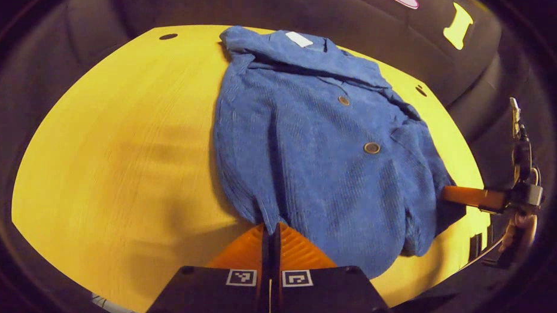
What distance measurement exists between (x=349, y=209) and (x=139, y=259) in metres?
0.21

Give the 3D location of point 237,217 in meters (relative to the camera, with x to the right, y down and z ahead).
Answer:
(-0.037, 0.063, 0.163)

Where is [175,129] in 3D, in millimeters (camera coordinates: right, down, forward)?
(-124, -37, 206)

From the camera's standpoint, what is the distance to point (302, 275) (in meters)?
0.07

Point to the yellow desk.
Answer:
(127, 150)

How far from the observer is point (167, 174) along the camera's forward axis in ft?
0.57

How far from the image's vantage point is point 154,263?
120 millimetres

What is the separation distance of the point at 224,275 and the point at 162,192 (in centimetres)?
13.1

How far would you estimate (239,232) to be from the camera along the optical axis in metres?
0.15

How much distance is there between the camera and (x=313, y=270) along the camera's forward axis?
2.97 inches

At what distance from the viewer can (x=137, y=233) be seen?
0.13 metres

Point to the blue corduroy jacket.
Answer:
(318,150)

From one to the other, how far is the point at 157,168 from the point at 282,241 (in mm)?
154

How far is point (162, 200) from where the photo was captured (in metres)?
0.16

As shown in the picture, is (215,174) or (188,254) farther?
(215,174)

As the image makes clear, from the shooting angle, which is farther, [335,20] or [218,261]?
[335,20]

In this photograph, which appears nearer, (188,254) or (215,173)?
(188,254)

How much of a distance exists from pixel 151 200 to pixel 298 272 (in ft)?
0.52

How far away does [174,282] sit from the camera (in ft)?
0.19
